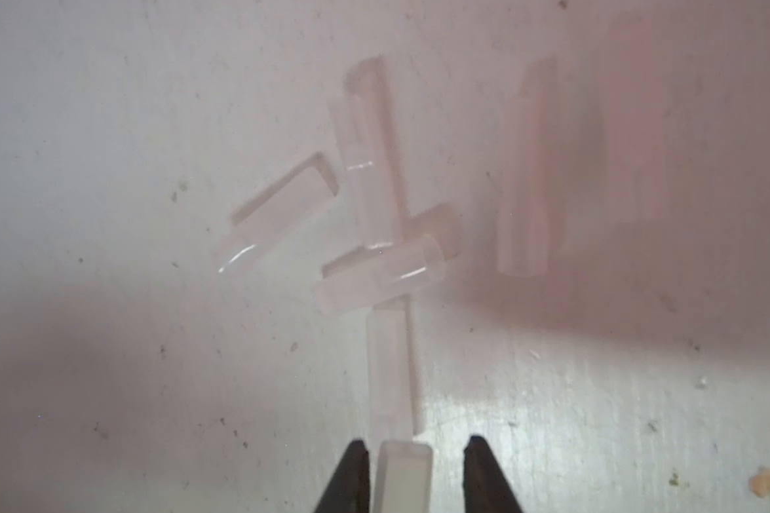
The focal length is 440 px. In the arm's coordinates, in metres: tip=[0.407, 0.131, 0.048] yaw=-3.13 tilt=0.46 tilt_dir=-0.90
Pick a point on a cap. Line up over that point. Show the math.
Cap: at (400, 506)
Going straight down, the gripper lands at: (460, 380)
Error right in the picture ≈ -0.020 m
Error up in the picture ≈ -0.044 m
Picture right, in the arm's axes = (cos(yaw), sin(yaw)) = (cos(-3.13), sin(-3.13)) = (-1.000, -0.012)
Picture up, in the arm's axes = (-sin(yaw), cos(yaw)) = (0.012, -1.000)
Move = error right · picture right + error up · picture up = -0.020 · (-1.000, -0.012) + (-0.044) · (0.012, -1.000) = (0.019, 0.044) m
Target = tip + move = (0.407, 0.131) + (0.019, 0.044) = (0.426, 0.175) m
Distance to move = √(0.019² + 0.044²) = 0.048 m
Lined up before the move (within 0.02 m)? 0.048 ≥ 0.02, so no
